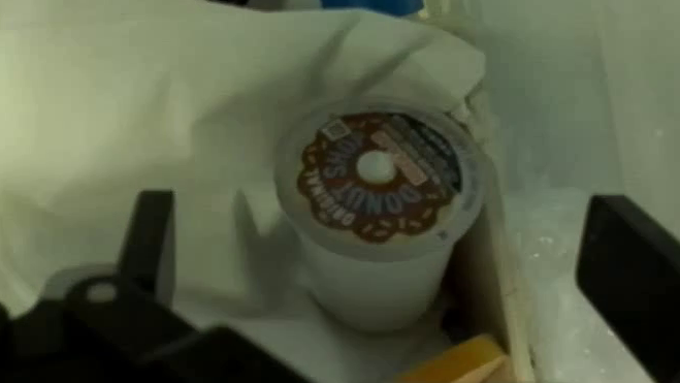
nearest pick (the wooden box seen at <490, 277>, the spot at pixel <100, 179>): spot at pixel <100, 179>
distance the spot at pixel <384, 279> to the wooden box seen at <490, 277> (inches): 1.4
depth reading for the spot at pixel <79, 232> (inches): 6.7
shallower of the spot at pixel <209, 319> and the spot at pixel <490, 56>: spot at pixel <209, 319>
depth reading for the spot at pixel <384, 279> (inches): 7.0
